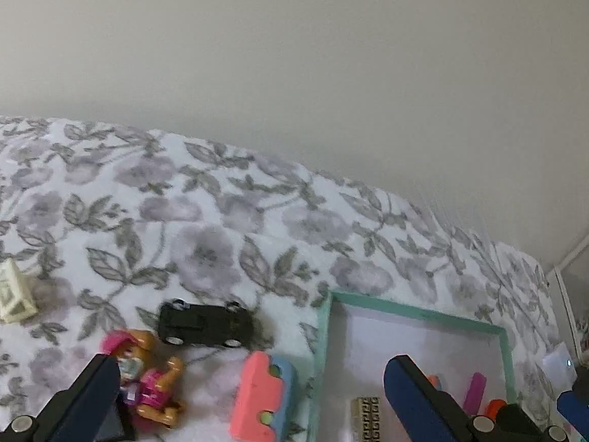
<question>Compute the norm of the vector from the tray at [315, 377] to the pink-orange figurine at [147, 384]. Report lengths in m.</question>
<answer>The distance is about 0.124 m.</answer>
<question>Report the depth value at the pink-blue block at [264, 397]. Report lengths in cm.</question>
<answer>Around 21.1 cm.</answer>
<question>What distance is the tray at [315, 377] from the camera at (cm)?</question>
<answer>Estimated at 22.5 cm.</answer>
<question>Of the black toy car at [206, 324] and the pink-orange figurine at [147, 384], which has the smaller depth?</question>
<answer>It looks like the pink-orange figurine is nearer.</answer>
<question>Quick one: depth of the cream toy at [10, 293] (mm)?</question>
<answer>Close to 213 mm.</answer>
